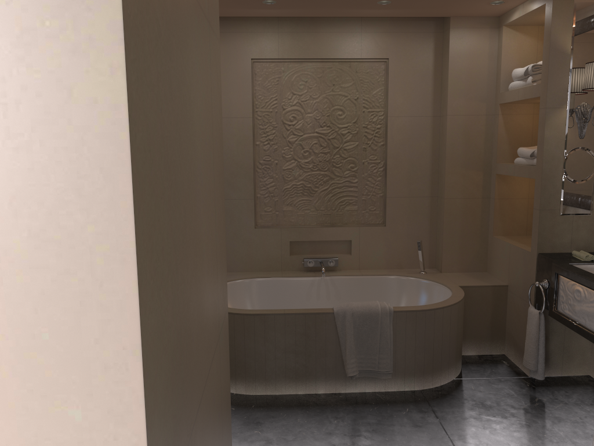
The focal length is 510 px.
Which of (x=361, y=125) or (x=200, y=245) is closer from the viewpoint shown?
(x=200, y=245)

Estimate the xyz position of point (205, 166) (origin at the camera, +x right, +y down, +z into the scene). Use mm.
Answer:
(-162, -100, 911)

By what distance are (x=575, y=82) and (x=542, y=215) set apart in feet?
2.77

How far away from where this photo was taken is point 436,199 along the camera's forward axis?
4192mm

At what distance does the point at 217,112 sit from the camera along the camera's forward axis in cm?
111

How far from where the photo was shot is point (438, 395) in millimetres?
3225

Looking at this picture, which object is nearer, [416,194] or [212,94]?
[212,94]

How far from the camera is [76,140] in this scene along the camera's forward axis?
1.42 ft

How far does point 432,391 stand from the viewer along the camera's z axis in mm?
3285

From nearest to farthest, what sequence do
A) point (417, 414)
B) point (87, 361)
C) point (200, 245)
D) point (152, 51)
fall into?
point (87, 361), point (152, 51), point (200, 245), point (417, 414)

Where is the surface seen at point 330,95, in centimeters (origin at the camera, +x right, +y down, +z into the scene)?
(27, -100, 406)

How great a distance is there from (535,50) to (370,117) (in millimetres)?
1296

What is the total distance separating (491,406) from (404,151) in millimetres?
1993

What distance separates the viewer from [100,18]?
0.42 meters

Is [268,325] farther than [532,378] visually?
No

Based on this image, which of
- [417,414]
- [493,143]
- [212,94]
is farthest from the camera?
[493,143]

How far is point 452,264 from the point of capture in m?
4.12

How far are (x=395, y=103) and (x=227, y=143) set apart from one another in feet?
4.49

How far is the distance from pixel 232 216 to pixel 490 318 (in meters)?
2.12

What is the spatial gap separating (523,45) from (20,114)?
4.08 metres

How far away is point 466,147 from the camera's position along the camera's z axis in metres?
3.99

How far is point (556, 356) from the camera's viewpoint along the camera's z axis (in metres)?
3.46

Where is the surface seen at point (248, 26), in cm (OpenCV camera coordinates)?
(-37, -150, 393)
